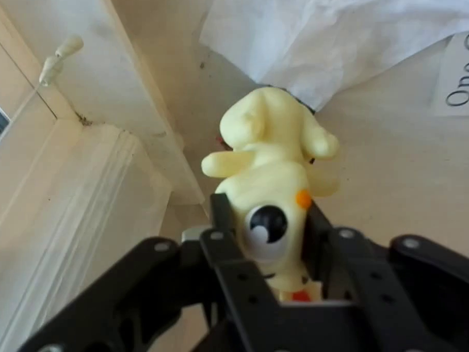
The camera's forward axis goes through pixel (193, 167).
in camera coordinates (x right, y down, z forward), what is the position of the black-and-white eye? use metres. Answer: (0.028, 0.020, 0.145)
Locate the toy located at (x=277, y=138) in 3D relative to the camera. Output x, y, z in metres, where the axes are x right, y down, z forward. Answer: (0.037, -0.013, 0.167)
